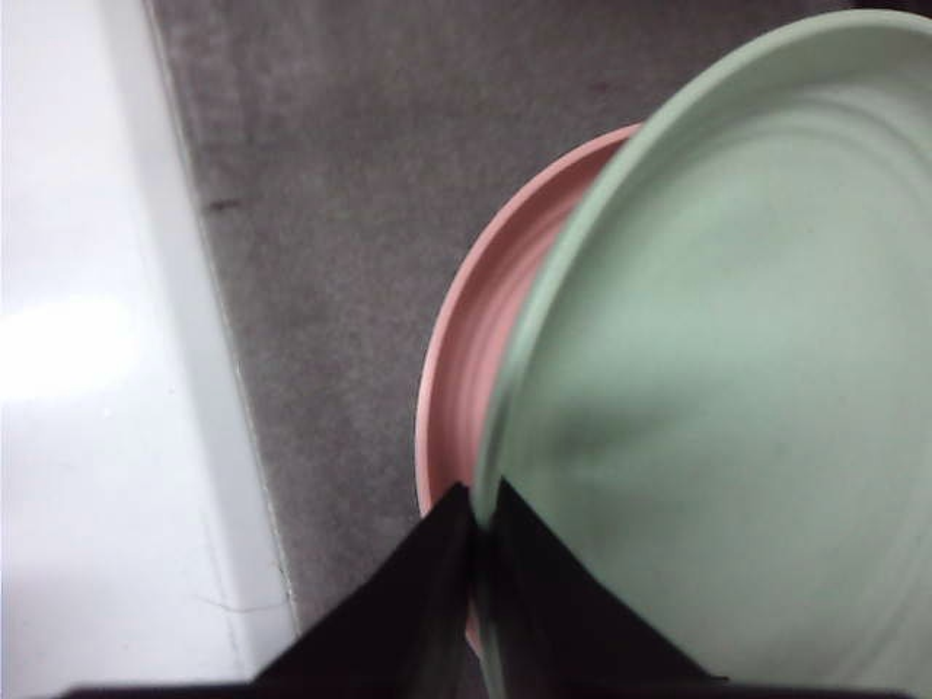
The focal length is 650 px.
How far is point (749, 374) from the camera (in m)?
0.161
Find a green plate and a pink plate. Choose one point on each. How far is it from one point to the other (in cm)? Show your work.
Green plate: at (709, 414), depth ~ 15.8 cm
Pink plate: at (497, 273), depth ~ 20.7 cm
Offset in the image plane ~ 6.4 cm
Depth offset = 20.7 - 15.8 = 4.9 cm
Total distance = sqrt(offset in the image plane**2 + depth offset**2) = sqrt(6.4**2 + 4.9**2) = 8.1 cm
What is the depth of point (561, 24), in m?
0.241
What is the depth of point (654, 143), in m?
0.112
